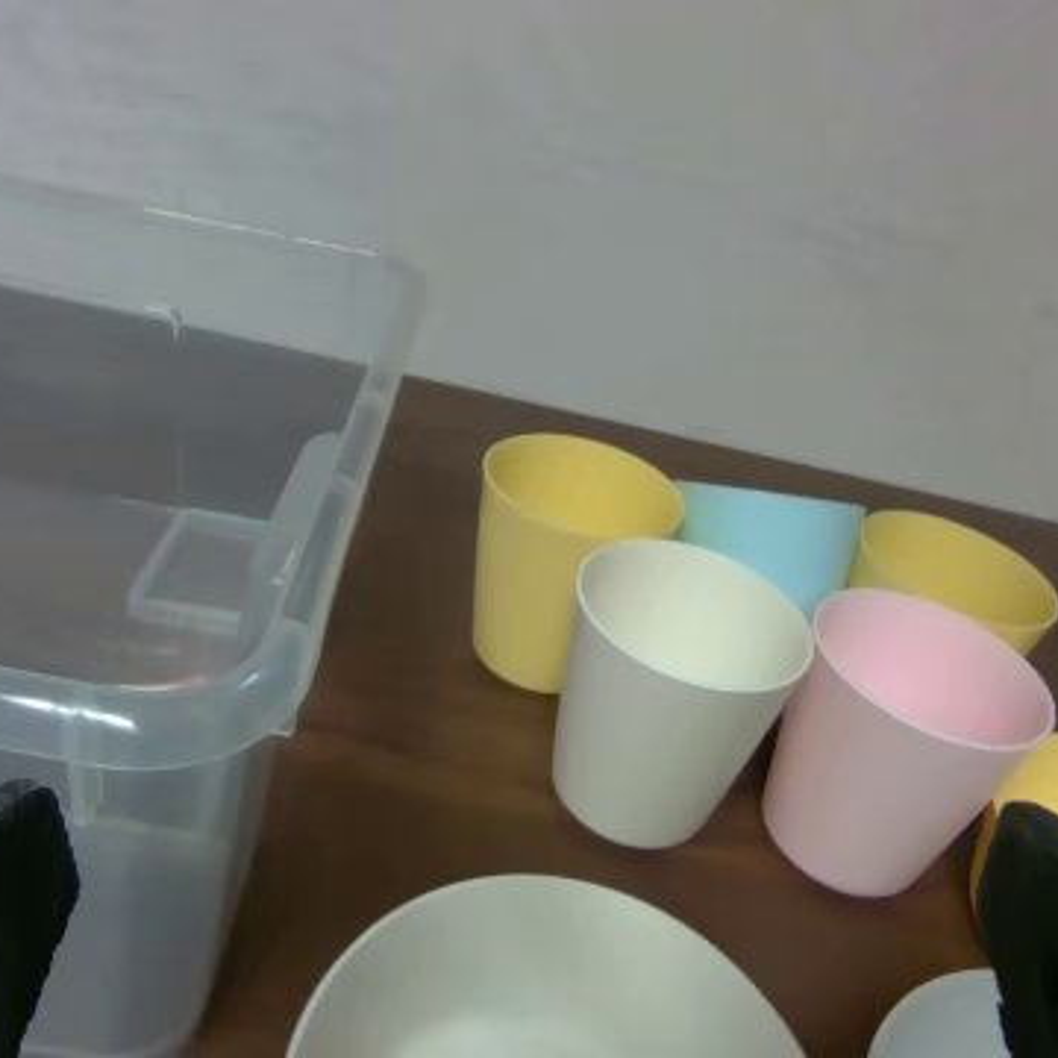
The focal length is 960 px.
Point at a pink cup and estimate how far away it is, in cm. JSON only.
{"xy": [921, 733], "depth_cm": 27.0}
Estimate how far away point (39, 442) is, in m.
0.384
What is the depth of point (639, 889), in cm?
30.4
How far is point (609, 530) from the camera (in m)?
0.377
